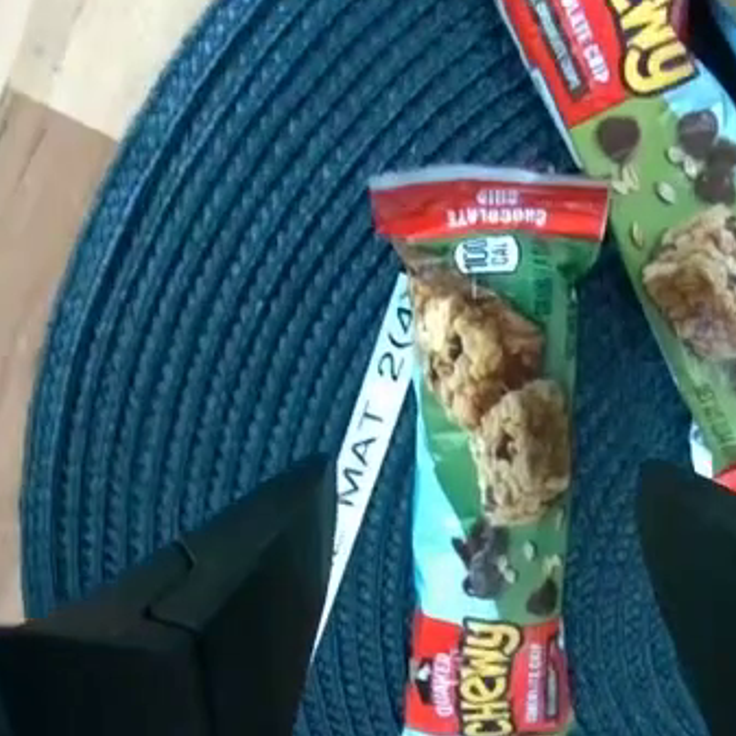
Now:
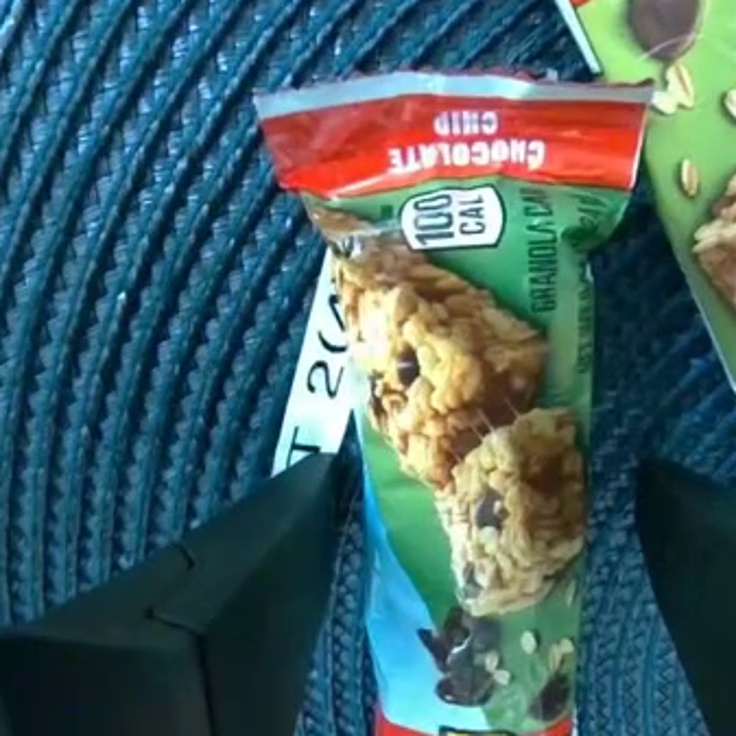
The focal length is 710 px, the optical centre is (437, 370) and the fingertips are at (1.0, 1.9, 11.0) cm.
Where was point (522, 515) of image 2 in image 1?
[527, 454]
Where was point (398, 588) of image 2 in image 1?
[439, 508]
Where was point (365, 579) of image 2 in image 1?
[413, 504]
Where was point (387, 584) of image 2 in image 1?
[430, 506]
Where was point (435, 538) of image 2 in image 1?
[468, 468]
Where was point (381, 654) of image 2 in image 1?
[421, 563]
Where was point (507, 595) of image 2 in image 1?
[515, 512]
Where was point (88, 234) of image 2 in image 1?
[242, 261]
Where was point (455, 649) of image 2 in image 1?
[477, 553]
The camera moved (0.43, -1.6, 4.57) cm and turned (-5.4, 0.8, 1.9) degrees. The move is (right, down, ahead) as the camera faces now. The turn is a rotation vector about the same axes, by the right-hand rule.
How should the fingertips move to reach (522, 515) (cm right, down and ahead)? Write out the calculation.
Match in image 1: (527, 454)
Lens distortion: small
Corrected for the turn = (527, 454) rotated by (5.4, -0.8, -1.9) degrees = (518, 384)
Parallax in y = 384 - 515 = -131 px
Pixels from centre = 384 - 370 = 14 px
Depth = (focal length × move down - pixels from centre × move ahead) / parallax = (710 × (-1.6) - 14 × 4.57) / (-131) = (-1136 - 63.98) / (-131) = -1199.98 / (-131) = 9.2 cm
Right of the camera = (x - centre x) × depth / focal length = (522 - 437) × 9.2 / 710 = 1.1 cm
Down from the camera = (y - centre y) × depth / focal length = (515 - 370) × 9.2 / 710 = 1.9 cm
Offset = (right, down, depth) - fingertips = (1.1, 1.9, 9.2) - (1.0, 1.9, 11.0) = (0.1, 0.0, -1.8) cm
If I closed now, would that point be between the fingertips? yes
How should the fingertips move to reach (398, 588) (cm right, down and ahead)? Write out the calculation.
Match in image 1: (439, 508)
Lens distortion: small
Corrected for the turn = (439, 508) rotated by (5.4, -0.8, -1.9) degrees = (433, 440)
Parallax in y = 440 - 588 = -148 px
Pixels from centre = 440 - 370 = 70 px
Depth = (focal length × move down - pixels from centre × move ahead) / parallax = (710 × (-1.6) - 70 × 4.57) / (-148) = (-1136 - 319.9) / (-148) = -1455.9 / (-148) = 9.8 cm
Right of the camera = (x - centre x) × depth / focal length = (398 - 437) × 9.8 / 710 = -0.5 cm
Down from the camera = (y - centre y) × depth / focal length = (588 - 370) × 9.8 / 710 = 3.0 cm
Offset = (right, down, depth) - fingertips = (-0.5, 3.0, 9.8) - (1.0, 1.9, 11.0) = (-1.5, 1.1, -1.2) cm
If I closed now, would that point be between the fingertips? yes
